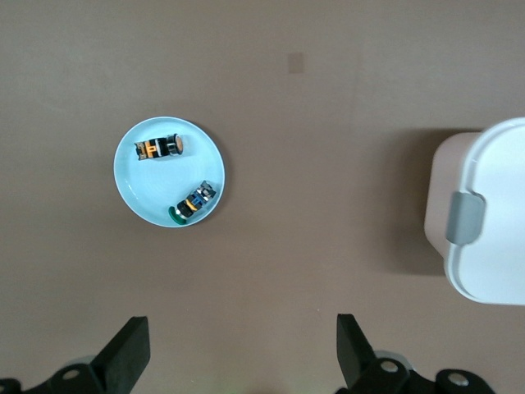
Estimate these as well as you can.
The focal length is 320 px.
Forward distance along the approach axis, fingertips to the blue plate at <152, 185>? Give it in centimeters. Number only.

38.6

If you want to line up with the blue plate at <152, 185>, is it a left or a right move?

left

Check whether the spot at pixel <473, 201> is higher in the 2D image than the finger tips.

yes

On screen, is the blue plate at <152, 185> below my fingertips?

no

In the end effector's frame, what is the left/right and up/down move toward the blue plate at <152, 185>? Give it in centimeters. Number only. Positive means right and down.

[-18.4, -5.5]

